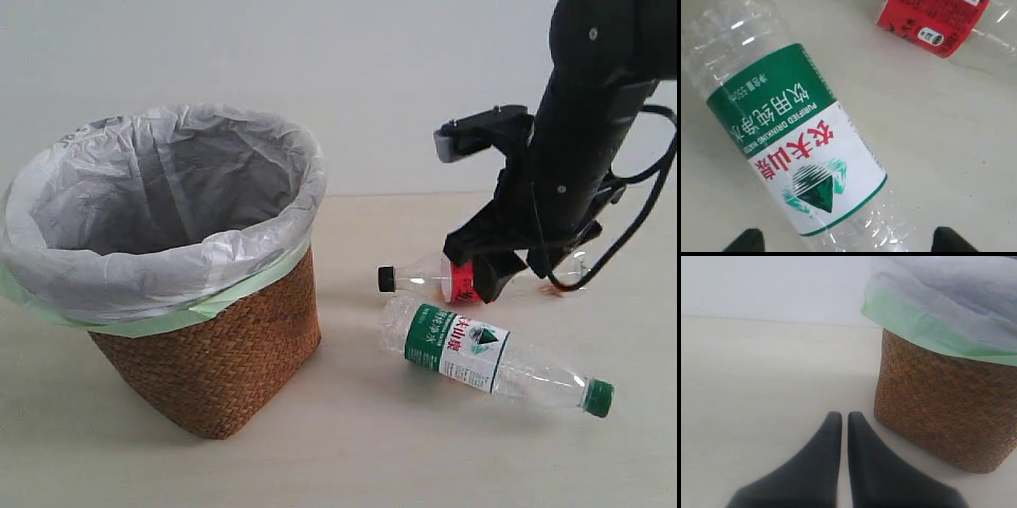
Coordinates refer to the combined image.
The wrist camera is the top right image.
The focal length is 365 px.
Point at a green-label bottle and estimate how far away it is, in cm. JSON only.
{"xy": [800, 158], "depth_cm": 18.1}
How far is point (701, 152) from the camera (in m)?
0.239
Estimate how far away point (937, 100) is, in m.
0.241
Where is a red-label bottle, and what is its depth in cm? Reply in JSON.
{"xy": [933, 19], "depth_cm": 18.2}
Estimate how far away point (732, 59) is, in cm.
17.7
